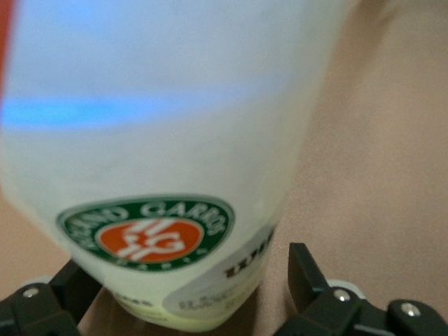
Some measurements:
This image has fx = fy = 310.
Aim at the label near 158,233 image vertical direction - Up
